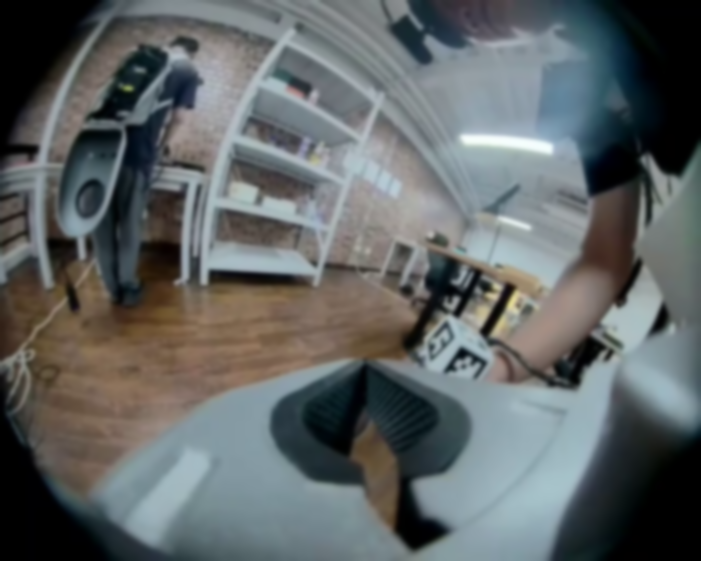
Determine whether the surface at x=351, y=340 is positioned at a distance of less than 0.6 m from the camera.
No.

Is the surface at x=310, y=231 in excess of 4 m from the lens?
No.

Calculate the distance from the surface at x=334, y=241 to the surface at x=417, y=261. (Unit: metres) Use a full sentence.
The actual distance between the surface at x=334, y=241 and the surface at x=417, y=261 is close to 2.12 m.

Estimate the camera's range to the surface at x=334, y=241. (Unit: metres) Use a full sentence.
Measured from the camera, the surface at x=334, y=241 is 2.15 m away.

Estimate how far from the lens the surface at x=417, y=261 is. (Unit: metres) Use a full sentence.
From the look of it, the surface at x=417, y=261 is 3.49 m from the camera.

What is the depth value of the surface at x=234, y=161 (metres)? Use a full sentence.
The surface at x=234, y=161 appears at a camera distance of 1.11 m.

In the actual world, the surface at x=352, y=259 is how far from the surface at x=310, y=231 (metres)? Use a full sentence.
The actual distance between the surface at x=352, y=259 and the surface at x=310, y=231 is close to 0.80 m.

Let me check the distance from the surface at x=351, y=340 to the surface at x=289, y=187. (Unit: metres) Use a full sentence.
The real-world distance between the surface at x=351, y=340 and the surface at x=289, y=187 is approximately 1.56 m.

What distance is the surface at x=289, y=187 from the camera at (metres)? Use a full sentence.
The depth at the surface at x=289, y=187 is 1.52 m.

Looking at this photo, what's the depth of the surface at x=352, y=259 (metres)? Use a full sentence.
The distance from the camera to the surface at x=352, y=259 is 2.46 m.

